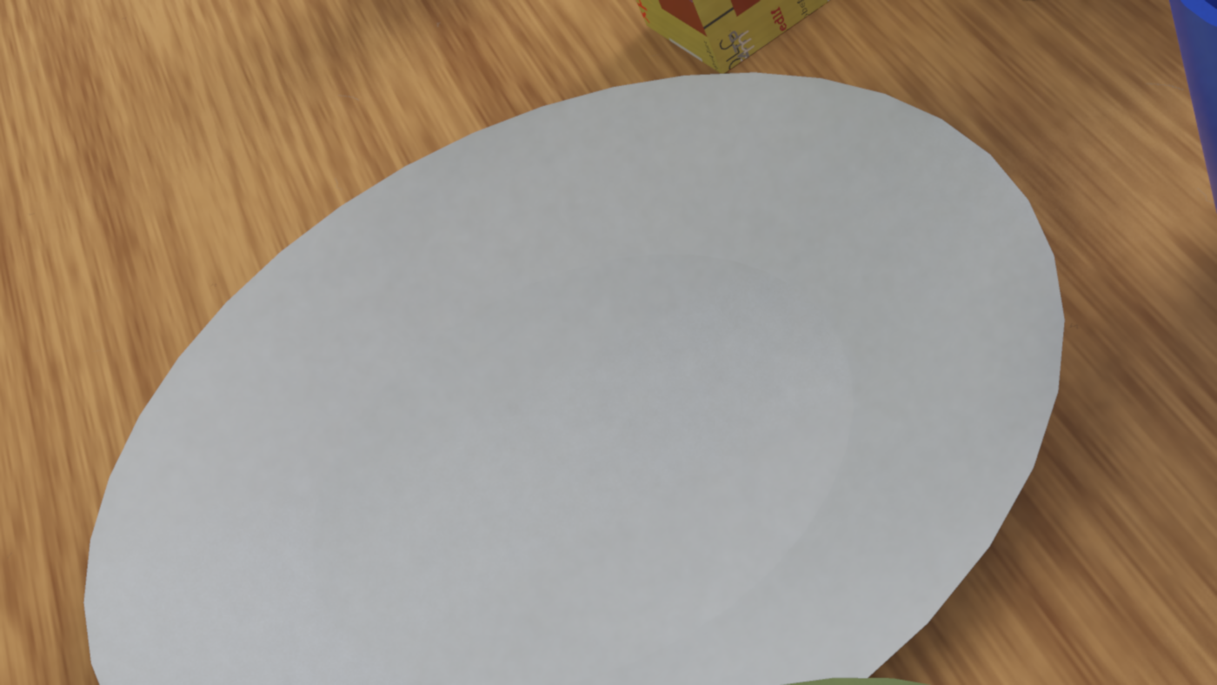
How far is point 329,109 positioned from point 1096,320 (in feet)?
0.801

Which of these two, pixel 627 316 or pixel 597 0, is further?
pixel 597 0

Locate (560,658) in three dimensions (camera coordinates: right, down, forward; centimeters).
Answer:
(-0.9, 6.0, 39.6)

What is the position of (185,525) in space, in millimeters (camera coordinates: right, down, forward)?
(-91, 39, 448)

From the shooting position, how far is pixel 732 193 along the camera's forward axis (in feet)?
1.539

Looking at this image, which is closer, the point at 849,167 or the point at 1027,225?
the point at 1027,225

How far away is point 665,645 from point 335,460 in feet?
0.346

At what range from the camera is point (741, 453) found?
0.417 metres

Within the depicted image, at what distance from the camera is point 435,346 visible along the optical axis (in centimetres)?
47.7

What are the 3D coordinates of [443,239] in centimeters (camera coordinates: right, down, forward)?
(-3.9, -2.4, 49.2)

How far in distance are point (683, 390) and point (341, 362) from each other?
0.087 meters

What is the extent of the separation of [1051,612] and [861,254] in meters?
0.100

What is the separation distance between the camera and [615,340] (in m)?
0.456

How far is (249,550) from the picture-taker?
442 mm

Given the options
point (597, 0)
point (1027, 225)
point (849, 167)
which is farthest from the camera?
point (597, 0)

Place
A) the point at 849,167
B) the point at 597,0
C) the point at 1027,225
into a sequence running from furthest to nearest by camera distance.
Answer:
the point at 597,0 → the point at 849,167 → the point at 1027,225

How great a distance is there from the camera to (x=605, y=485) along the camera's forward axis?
0.425m

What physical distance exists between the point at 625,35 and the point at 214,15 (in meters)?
0.155

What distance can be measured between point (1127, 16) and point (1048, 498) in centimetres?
14.4

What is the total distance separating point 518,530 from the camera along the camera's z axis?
0.424m

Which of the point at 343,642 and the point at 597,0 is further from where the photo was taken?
the point at 597,0

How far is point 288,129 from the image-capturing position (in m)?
0.576

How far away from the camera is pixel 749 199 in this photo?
18.34 inches
